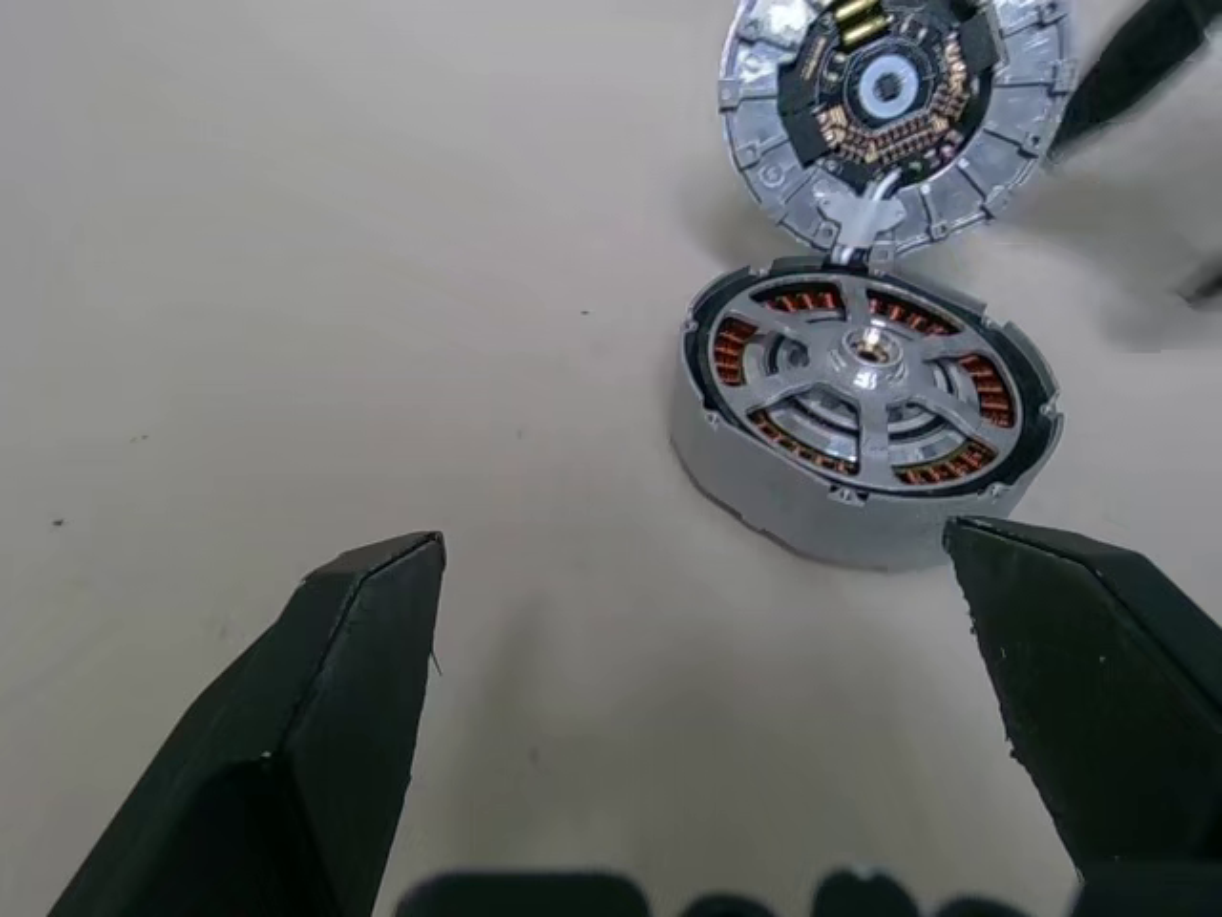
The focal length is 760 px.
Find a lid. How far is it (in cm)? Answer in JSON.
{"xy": [888, 123], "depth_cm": 20.2}
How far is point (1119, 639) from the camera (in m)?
0.070
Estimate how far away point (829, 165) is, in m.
0.209
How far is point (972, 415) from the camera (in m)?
0.177
